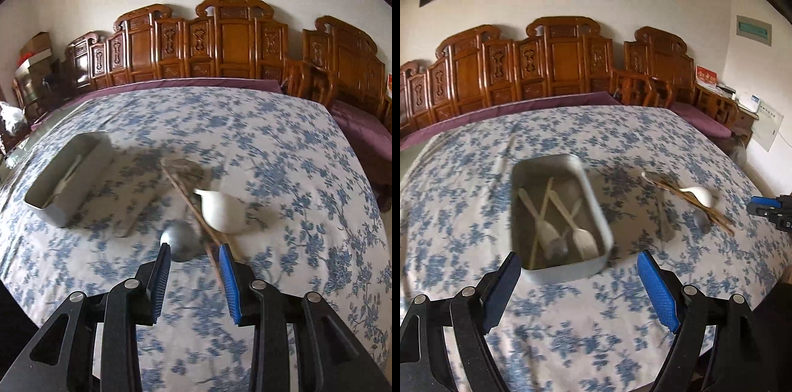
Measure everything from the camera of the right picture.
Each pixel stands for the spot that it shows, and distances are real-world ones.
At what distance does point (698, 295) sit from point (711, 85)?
6.622 feet

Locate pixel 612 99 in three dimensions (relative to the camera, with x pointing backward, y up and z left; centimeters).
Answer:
(-110.1, 63.5, -11.8)

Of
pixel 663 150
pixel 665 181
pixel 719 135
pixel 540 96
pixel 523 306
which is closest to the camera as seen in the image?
pixel 523 306

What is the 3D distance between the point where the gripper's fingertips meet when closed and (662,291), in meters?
0.067

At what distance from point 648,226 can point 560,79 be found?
1220 mm

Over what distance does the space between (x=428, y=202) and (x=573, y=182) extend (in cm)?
33.4

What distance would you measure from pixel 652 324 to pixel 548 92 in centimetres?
135.2

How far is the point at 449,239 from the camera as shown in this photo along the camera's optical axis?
238 mm

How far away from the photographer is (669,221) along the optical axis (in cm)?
30.8

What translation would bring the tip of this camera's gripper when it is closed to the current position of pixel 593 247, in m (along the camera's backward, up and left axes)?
(-0.117, -0.028, -0.009)

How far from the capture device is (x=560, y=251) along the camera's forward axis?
0.248 meters

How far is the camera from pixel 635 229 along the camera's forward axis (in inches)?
11.46

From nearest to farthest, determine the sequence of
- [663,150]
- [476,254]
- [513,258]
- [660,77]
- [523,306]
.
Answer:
1. [513,258]
2. [523,306]
3. [476,254]
4. [663,150]
5. [660,77]

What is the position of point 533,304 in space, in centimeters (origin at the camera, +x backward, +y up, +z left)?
(-19.5, -13.6, 7.6)

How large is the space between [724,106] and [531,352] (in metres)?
1.690

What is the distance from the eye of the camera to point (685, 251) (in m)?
0.266

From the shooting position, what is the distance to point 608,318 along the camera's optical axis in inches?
7.57

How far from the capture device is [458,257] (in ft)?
0.720

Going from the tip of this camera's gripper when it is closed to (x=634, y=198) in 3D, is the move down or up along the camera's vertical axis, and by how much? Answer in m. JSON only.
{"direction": "up", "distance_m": 0.037}

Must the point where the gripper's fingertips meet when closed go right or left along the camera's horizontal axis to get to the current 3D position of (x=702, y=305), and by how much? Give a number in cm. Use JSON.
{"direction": "right", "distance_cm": 6.0}

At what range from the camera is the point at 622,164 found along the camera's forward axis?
0.413 meters

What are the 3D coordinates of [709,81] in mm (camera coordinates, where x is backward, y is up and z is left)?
(-1303, 1113, -1131)

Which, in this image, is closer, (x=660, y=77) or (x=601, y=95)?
(x=601, y=95)

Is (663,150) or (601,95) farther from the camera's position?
(601,95)

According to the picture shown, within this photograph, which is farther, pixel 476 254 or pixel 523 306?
pixel 476 254

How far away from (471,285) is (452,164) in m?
0.352

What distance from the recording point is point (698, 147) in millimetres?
531
